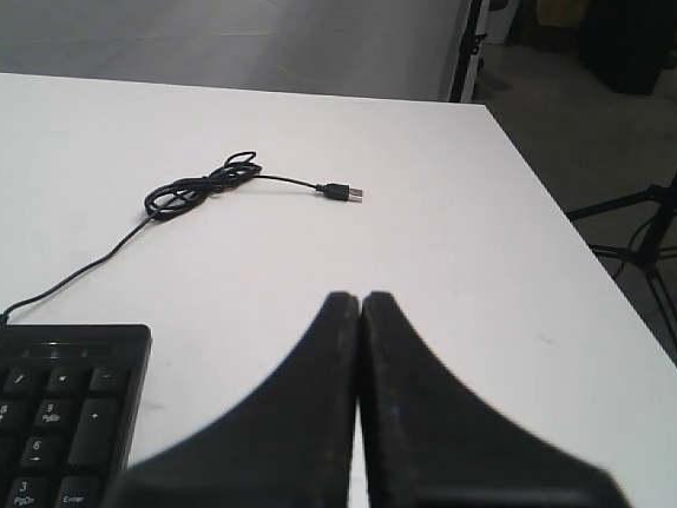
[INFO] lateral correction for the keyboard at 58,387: left
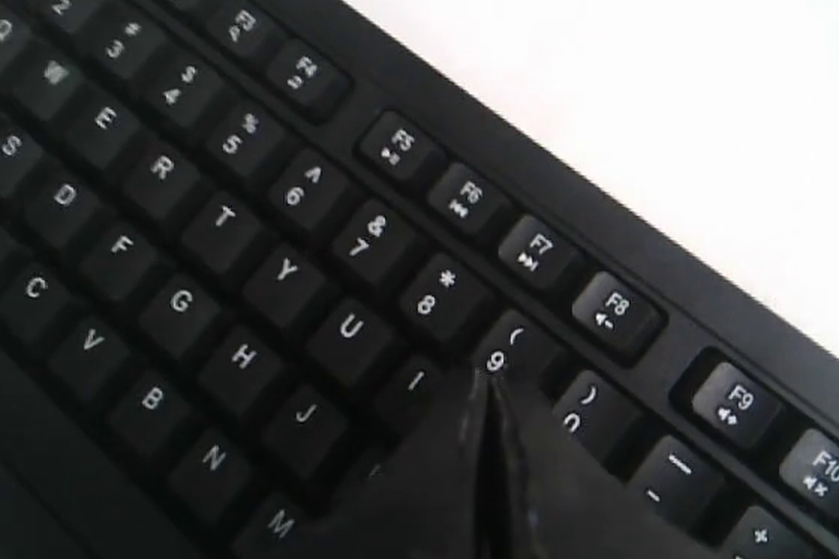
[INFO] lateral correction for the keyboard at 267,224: left
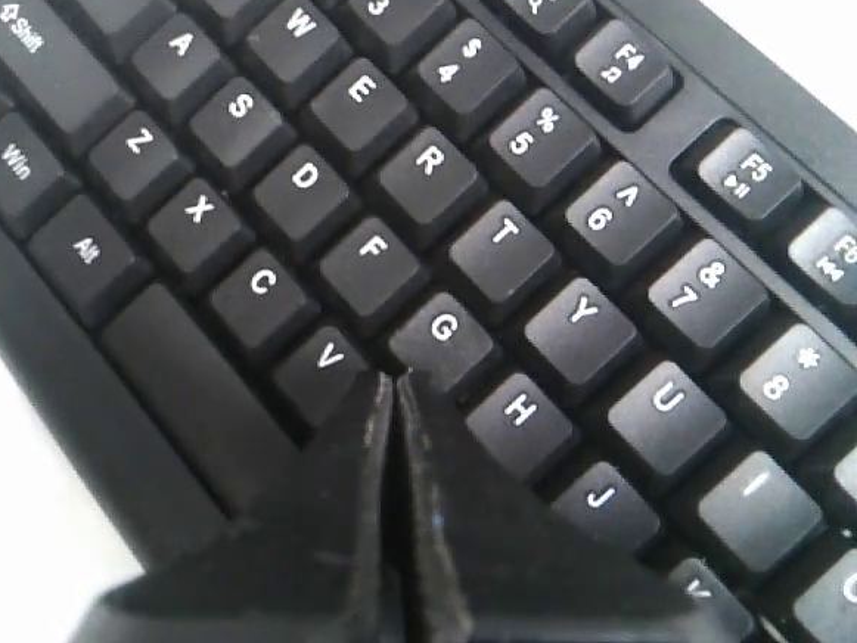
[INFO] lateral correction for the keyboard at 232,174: left
